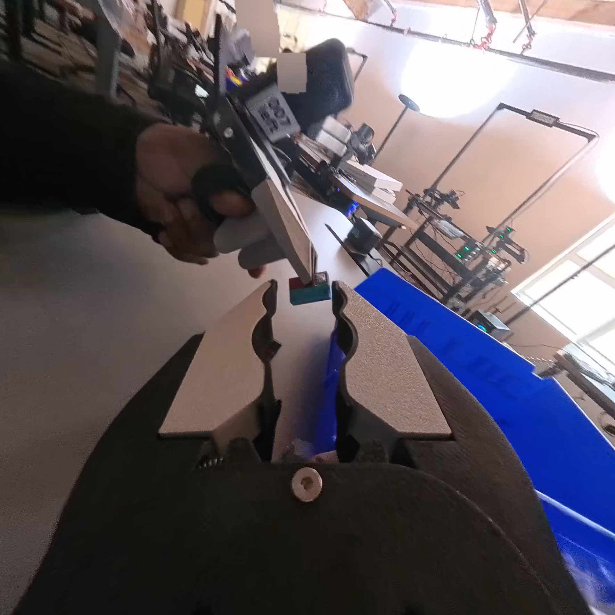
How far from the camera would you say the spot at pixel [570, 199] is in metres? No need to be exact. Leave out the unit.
2.85

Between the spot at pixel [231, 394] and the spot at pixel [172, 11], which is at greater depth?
spot at pixel [172, 11]

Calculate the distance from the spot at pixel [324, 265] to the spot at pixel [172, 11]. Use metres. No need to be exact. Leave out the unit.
6.77

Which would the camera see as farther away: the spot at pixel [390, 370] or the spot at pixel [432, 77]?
spot at pixel [432, 77]

